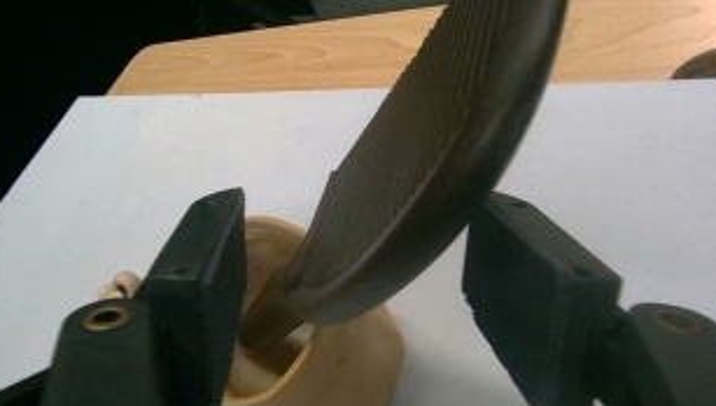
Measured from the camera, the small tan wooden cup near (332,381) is 0.163 m away.
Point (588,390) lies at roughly 0.078 m from the camera.
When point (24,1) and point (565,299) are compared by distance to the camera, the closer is point (565,299).
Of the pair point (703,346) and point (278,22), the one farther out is point (278,22).
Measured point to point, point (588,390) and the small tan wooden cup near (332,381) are 0.099 m apart.
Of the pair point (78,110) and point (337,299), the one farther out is point (78,110).
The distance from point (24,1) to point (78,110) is 0.666 m.
